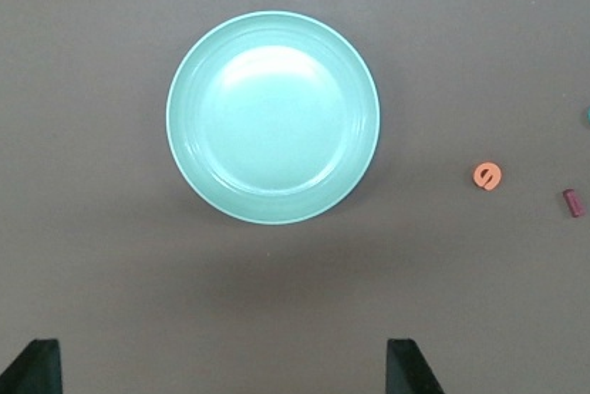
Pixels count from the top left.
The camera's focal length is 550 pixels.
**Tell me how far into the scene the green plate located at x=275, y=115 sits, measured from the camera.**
20.8 inches.

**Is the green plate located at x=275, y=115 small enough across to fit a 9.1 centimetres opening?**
No.

